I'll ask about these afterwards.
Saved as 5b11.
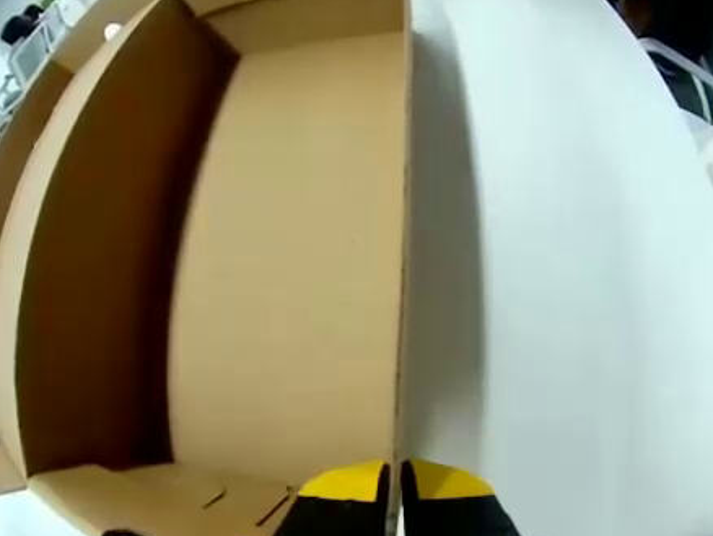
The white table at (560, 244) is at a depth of one hundred forty-seven millimetres.
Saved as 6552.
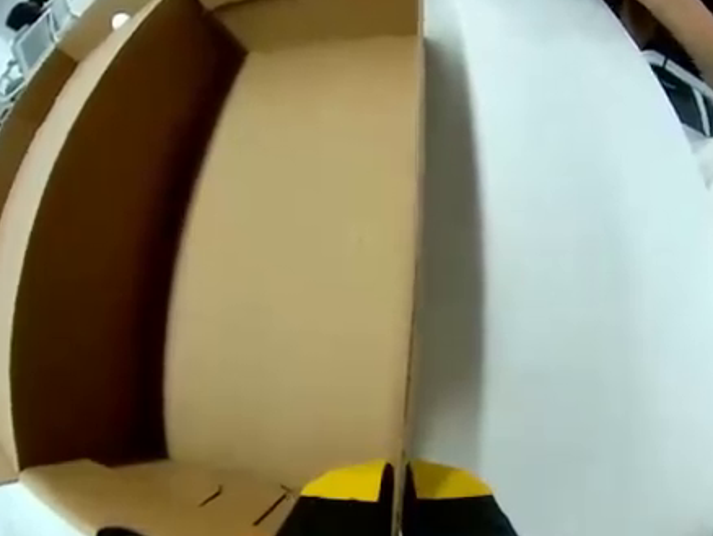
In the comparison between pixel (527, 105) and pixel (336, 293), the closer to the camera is pixel (336, 293).
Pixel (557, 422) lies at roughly one hundred twenty-seven millimetres from the camera.
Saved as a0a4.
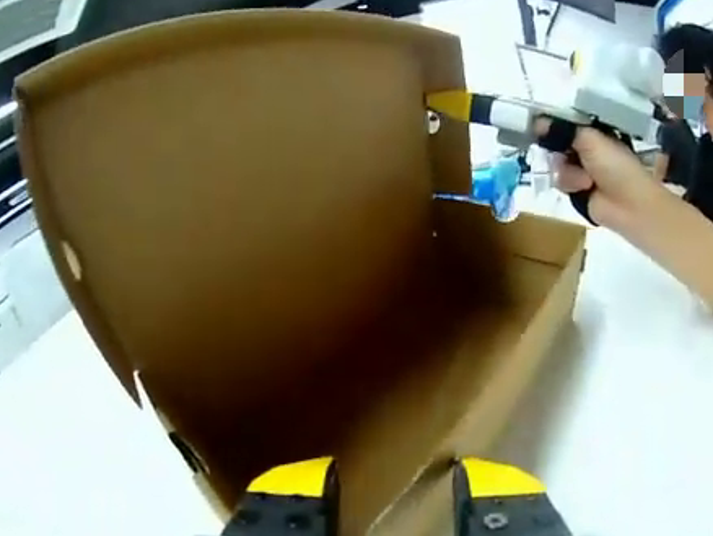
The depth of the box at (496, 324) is two hundred seventy-three millimetres.
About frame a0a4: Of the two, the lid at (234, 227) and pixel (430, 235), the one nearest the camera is the lid at (234, 227).
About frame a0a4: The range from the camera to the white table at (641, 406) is one hundred sixty-four millimetres.
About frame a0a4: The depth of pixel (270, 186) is one hundred eighty-five millimetres.
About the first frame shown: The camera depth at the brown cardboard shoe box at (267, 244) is one hundred seventy-one millimetres.
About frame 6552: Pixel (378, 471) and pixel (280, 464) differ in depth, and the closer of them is pixel (378, 471).
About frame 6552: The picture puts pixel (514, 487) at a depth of one hundred twenty-two millimetres.
